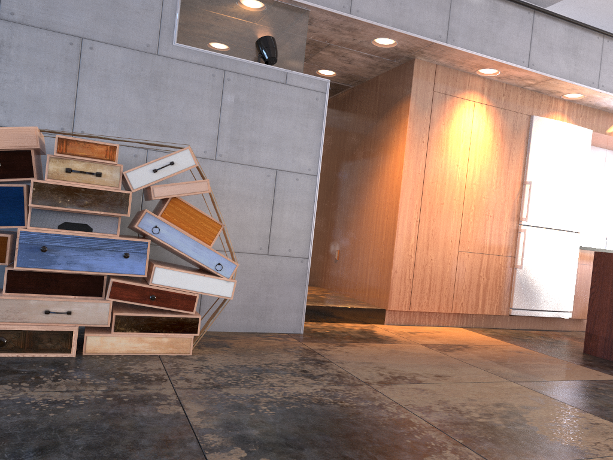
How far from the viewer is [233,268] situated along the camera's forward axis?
3456 mm

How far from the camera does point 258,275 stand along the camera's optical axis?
4285 mm

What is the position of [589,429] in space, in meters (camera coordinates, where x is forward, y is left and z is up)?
(2.70, -1.32, -0.96)

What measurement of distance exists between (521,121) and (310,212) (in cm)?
298

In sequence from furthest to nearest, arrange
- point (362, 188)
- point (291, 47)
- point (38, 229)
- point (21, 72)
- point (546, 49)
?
point (362, 188)
point (546, 49)
point (291, 47)
point (21, 72)
point (38, 229)

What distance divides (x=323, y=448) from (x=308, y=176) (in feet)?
8.85

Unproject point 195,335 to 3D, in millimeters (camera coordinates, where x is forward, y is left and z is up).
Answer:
(3365, 848, -593)

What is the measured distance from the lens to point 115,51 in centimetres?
377

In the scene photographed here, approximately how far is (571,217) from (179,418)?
17.8 feet

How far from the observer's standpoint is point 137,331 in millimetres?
3218

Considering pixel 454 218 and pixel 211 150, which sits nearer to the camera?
pixel 211 150

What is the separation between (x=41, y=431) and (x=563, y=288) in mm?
5752

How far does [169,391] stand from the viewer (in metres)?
2.60

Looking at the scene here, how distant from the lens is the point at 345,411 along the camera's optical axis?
8.43ft

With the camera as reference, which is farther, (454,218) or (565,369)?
(454,218)

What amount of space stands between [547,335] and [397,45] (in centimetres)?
352

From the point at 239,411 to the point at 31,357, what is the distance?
133 cm

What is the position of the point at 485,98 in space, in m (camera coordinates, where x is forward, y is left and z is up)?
(5.73, -1.69, 1.54)

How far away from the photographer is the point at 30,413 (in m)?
2.14

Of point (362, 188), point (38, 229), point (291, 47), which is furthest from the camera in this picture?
point (362, 188)

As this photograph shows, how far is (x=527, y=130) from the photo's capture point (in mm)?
5990

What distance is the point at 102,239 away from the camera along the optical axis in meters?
3.12

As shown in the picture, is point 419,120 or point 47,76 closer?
point 47,76
